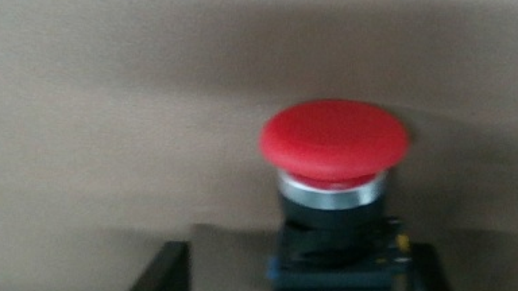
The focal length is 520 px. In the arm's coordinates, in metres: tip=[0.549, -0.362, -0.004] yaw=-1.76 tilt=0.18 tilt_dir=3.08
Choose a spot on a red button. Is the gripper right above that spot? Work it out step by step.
Red button: pixel (331, 143)
Spot straight below the gripper: (297, 266)
Offset right in the picture ≈ 0.011 m
Offset up in the picture ≈ 0.049 m
Picture right, in the arm's axes = (cos(yaw), sin(yaw)) = (cos(-1.76), sin(-1.76)) = (-0.188, -0.982)
Picture up, in the arm's axes = (-sin(yaw), cos(yaw)) = (0.982, -0.188)
Move = offset right × picture right + offset up × picture up = 0.011 × (-0.188, -0.982) + 0.049 × (0.982, -0.188) = (0.046, -0.020) m
New position = tip + move = (0.549, -0.362) + (0.046, -0.020) = (0.595, -0.382) m
Length of the move = √(0.046² + (-0.020)²) = 0.050 m
Lined up (within 0.02 m)? 0.050 ≥ 0.02, so no
